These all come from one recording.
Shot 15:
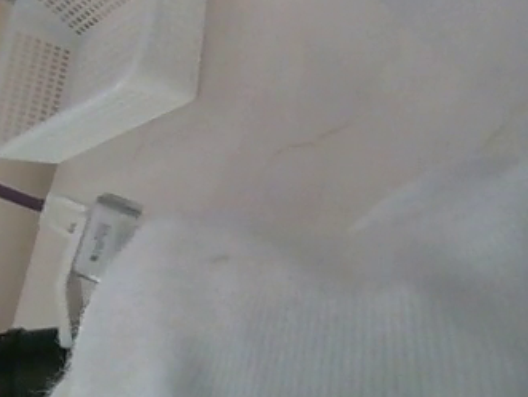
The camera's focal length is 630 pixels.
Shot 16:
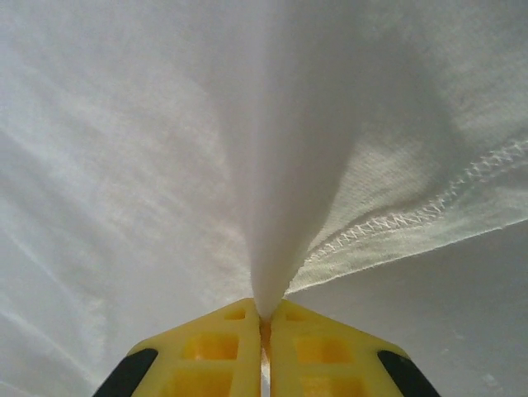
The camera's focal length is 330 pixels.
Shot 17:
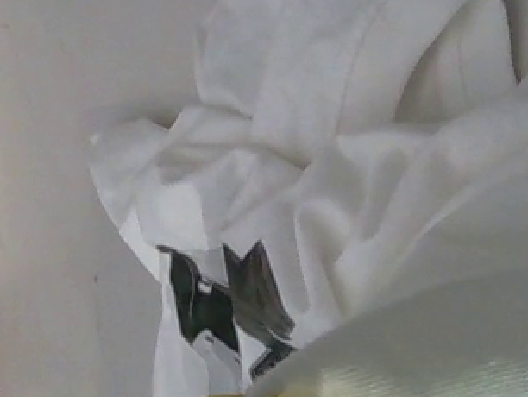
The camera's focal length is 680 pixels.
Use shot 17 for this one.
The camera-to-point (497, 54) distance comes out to twenty-two centimetres.
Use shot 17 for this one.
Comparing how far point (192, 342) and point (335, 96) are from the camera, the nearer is point (335, 96).
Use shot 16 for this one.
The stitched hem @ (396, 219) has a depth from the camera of eight centimetres.
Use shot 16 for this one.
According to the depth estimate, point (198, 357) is seven centimetres from the camera.
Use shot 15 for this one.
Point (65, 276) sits thirty-one centimetres from the camera.
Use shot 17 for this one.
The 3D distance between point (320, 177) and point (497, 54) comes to seven centimetres.
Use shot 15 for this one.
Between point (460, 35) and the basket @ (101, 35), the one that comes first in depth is point (460, 35).
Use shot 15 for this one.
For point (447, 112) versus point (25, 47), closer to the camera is point (447, 112).
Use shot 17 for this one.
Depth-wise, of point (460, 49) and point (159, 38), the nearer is point (460, 49).
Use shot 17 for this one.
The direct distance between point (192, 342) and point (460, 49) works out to twenty-three centimetres.
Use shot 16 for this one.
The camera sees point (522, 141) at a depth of six centimetres.
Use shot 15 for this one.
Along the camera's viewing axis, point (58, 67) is eighty-four centimetres out.
